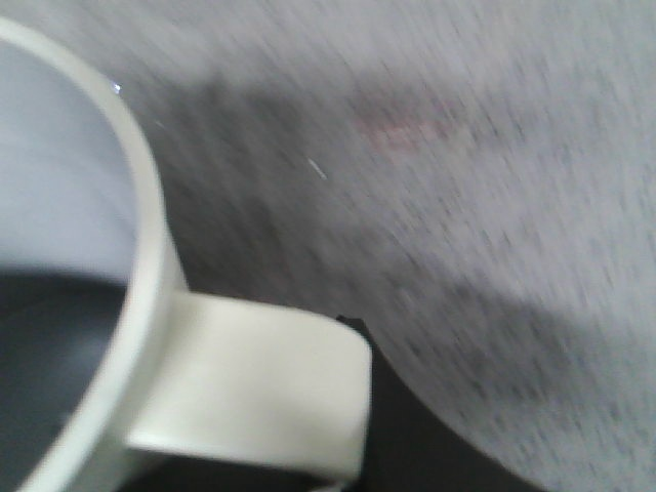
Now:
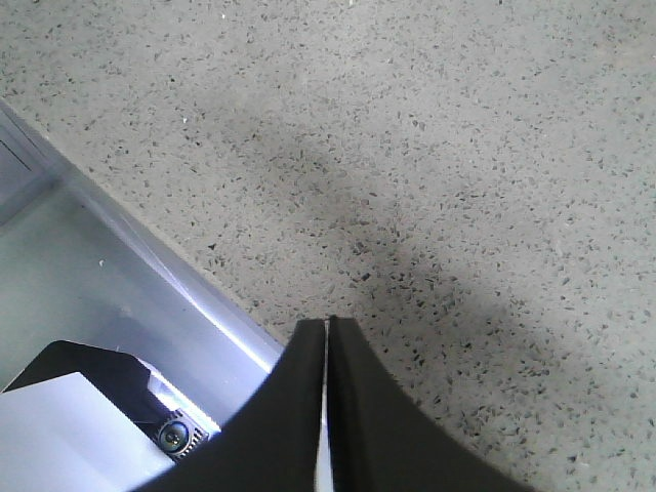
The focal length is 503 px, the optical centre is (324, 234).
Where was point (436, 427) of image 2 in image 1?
on the gripper
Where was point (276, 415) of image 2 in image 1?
on the gripper
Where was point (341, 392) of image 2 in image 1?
on the gripper
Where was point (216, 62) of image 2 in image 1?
out of view
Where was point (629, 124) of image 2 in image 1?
out of view
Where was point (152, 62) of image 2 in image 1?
out of view
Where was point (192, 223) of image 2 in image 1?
out of view
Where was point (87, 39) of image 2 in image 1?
out of view
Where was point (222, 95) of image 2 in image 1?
out of view
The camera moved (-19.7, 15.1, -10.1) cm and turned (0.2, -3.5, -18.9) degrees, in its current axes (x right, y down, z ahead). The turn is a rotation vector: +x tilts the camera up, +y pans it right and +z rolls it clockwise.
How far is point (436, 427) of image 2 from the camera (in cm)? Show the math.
Match in image 1: it moves with the camera, so can't triangulate
Depth by eye ~ 7.2 cm
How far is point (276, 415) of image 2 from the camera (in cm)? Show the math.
Match in image 1: it moves with the camera, so can't triangulate
Depth by eye ~ 7.4 cm
